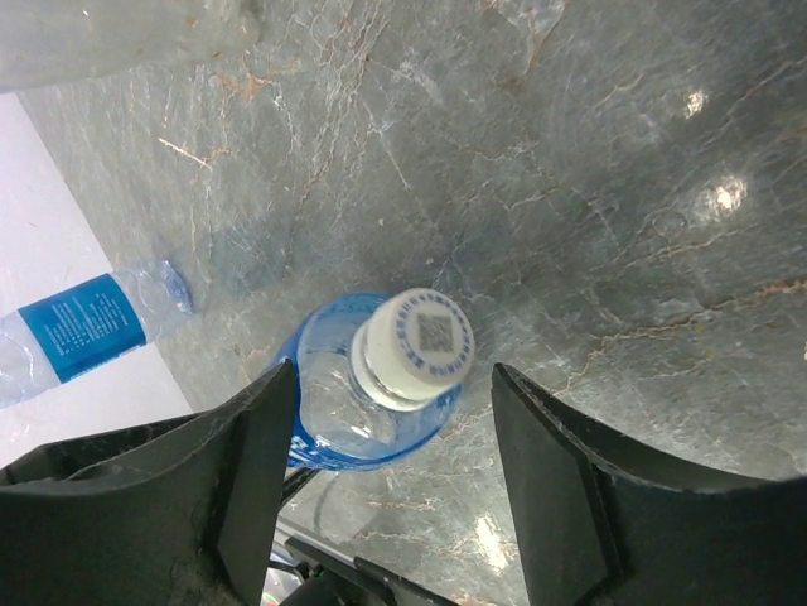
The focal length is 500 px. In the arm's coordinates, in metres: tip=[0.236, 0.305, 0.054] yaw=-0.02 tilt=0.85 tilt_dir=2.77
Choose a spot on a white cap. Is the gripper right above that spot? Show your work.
White cap: at (410, 371)
Where the gripper would land: (480, 317)
Gap right in the picture ≈ 0.010 m (as if seen from straight overhead; perspective puts the point's pixel left of the landing spot)
Gap up in the picture ≈ 0.009 m (as if seen from straight overhead; perspective puts the point's pixel below the landing spot)
Picture right, in the arm's axes = (cos(yaw), sin(yaw)) = (cos(-0.02), sin(-0.02)) = (1.000, -0.020)
Picture up, in the arm's axes = (-sin(yaw), cos(yaw)) = (0.020, 1.000)
Move = gap right * picture right + gap up * picture up = 0.010 * (1.000, -0.020) + 0.009 * (0.020, 1.000) = (0.010, 0.009) m
Target = tip + move = (0.236, 0.305) + (0.010, 0.009) = (0.246, 0.314) m
Length of the move = sqrt(0.010^2 + 0.009^2) = 0.013 m
Lined up (within 0.02 m)? 0.013 < 0.02, so yes
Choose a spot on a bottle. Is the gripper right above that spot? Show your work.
Bottle: at (63, 335)
Where the gripper would land: (480, 317)
Gap right in the picture ≈ -0.279 m
Gap up in the picture ≈ -0.111 m
Picture right, in the arm's axes = (cos(yaw), sin(yaw)) = (cos(-0.02), sin(-0.02)) = (1.000, -0.020)
Picture up, in the arm's axes = (-sin(yaw), cos(yaw)) = (0.020, 1.000)
Move = gap right * picture right + gap up * picture up = -0.279 * (1.000, -0.020) + (-0.111) * (0.020, 1.000) = (-0.281, -0.105) m
Target = tip + move = (0.236, 0.305) + (-0.281, -0.105) = (-0.045, 0.200) m
Length of the move = sqrt((-0.281)^2 + (-0.105)^2) = 0.300 m
Lined up (within 0.02 m)? 0.300 >= 0.02, so no
